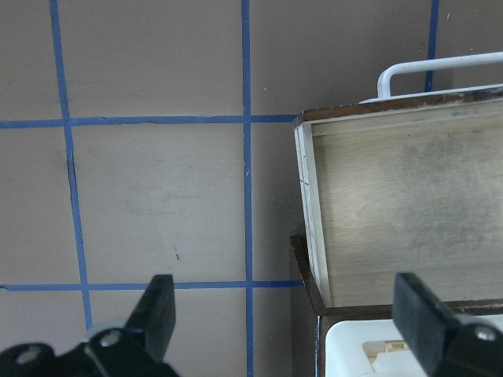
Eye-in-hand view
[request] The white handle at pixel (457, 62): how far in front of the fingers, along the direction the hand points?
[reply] ~21.5 centimeters
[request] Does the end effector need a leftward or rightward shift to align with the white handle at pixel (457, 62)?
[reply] right
